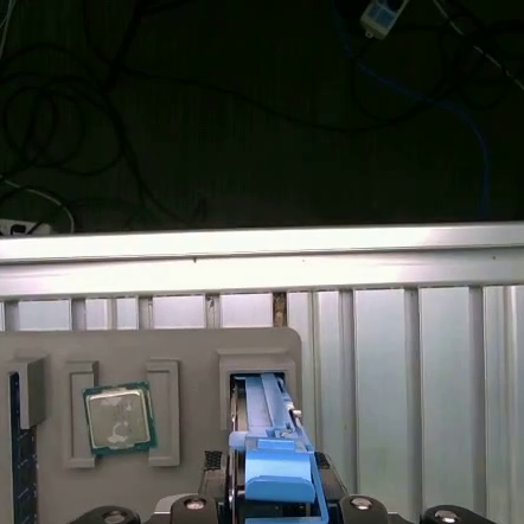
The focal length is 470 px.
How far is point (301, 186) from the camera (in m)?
1.107
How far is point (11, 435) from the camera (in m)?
0.244
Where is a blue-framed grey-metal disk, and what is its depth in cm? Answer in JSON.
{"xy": [278, 468], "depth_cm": 12.4}
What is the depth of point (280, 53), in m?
1.098
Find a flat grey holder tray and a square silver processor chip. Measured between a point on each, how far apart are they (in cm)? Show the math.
Flat grey holder tray: pixel (187, 355), depth ≈ 27.2 cm
Square silver processor chip: pixel (117, 419), depth ≈ 26.0 cm
Offset across the image ≈ 5.1 cm
Depth offset = 27.2 − 26.0 = 1.2 cm
Distance = √(offset across the image² + depth offset²) = √(5.1² + 1.2²) = 5.2 cm
